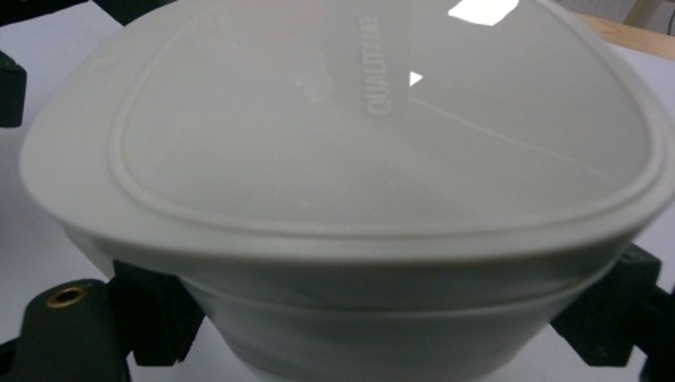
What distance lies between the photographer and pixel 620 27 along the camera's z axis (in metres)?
0.326

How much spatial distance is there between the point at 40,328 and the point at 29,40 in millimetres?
380

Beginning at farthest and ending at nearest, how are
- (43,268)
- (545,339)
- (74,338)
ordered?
(43,268)
(545,339)
(74,338)

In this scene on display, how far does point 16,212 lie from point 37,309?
0.578 ft

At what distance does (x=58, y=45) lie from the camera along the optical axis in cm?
30.8

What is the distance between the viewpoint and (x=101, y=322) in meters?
0.060

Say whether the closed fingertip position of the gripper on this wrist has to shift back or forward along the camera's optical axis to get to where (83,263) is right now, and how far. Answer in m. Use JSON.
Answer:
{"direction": "forward", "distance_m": 0.056}

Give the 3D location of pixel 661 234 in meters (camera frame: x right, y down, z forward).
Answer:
(0.152, 0.021, 0.161)

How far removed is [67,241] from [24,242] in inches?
0.90

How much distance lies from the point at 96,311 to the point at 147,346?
0.016 metres

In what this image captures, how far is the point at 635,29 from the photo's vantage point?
0.323 m

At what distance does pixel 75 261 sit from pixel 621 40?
1.466 ft

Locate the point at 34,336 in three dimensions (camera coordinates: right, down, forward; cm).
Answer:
(-5.0, 2.4, 5.7)

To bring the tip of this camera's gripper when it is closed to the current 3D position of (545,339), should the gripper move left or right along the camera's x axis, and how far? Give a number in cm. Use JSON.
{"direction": "right", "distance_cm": 6.4}

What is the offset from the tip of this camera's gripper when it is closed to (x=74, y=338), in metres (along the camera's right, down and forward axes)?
(-0.052, 0.018, -0.056)

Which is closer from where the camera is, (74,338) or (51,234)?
(74,338)

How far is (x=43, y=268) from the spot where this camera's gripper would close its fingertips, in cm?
16.4

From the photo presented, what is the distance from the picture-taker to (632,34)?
1.043 feet

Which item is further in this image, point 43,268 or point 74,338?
point 43,268

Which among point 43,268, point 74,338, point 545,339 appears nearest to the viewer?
point 74,338

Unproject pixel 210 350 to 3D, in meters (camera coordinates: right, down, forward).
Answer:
(-0.048, 0.061, 0.131)

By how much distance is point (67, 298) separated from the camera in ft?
0.223

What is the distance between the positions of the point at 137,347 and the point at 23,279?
0.139 metres

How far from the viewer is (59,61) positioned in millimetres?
290

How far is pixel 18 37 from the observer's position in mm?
318

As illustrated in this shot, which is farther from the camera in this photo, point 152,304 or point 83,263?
point 83,263

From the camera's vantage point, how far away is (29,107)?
249 mm
